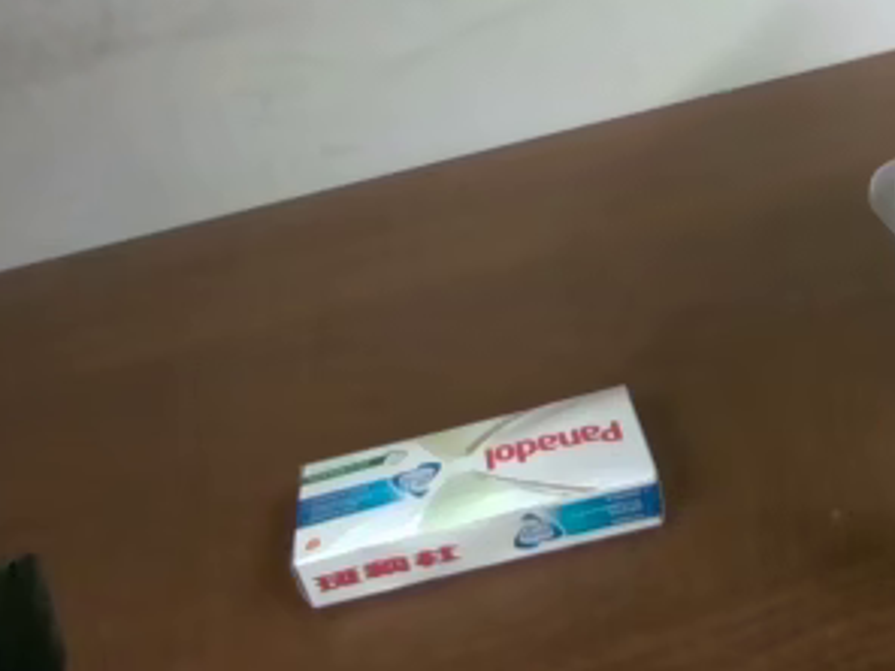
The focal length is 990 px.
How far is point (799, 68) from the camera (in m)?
0.646
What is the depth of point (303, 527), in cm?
33.0
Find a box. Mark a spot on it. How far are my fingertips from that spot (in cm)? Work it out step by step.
Where the fingertips would meet: at (532, 601), depth ≈ 9.5 cm
Box: at (515, 488), depth ≈ 32.6 cm
Ahead = object depth − fingertip depth = 32.6 − 9.5 = 23.1 cm
Right of the fingertips ≈ -0.8 cm
Down from the fingertips ≈ 4.4 cm
Straight-line distance = √(ahead² + right² + down²) = √(23.1² + (-0.8)² + 4.4²) = 23.5 cm
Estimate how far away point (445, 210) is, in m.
0.580
